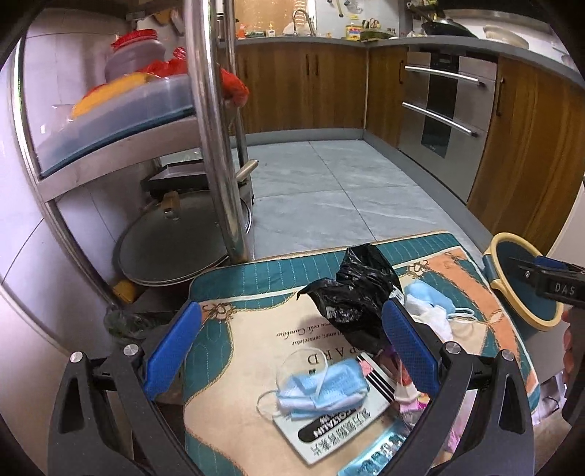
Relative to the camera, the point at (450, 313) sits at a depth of 254 millimeters.
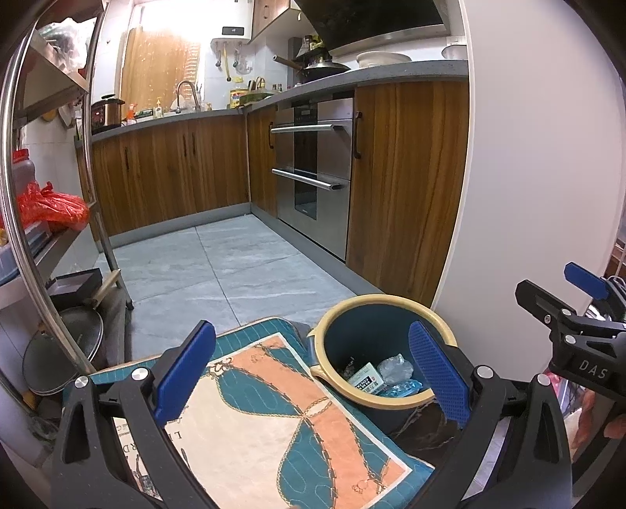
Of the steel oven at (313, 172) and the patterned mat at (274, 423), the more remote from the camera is the steel oven.
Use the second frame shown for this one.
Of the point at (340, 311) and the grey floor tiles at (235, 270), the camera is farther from the grey floor tiles at (235, 270).
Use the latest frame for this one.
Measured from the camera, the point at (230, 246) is 1297 millimeters away.
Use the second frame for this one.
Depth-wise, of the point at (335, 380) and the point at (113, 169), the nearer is the point at (335, 380).
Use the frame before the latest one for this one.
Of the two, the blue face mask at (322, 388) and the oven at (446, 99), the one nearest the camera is the blue face mask.
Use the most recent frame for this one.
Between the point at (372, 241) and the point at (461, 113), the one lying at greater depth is the point at (372, 241).
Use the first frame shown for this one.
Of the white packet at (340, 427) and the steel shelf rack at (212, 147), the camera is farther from the steel shelf rack.
